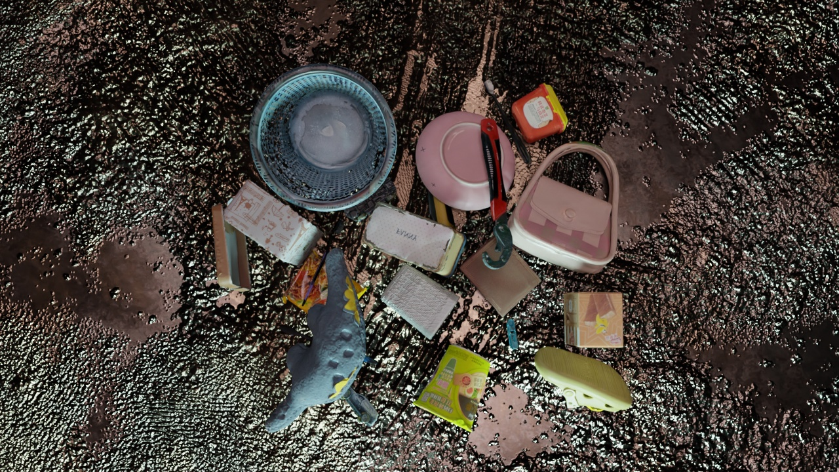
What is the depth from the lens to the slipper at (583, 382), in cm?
106.9
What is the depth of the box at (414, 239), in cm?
105.4
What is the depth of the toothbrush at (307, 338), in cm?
109.0
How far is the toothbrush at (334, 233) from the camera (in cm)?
106.7
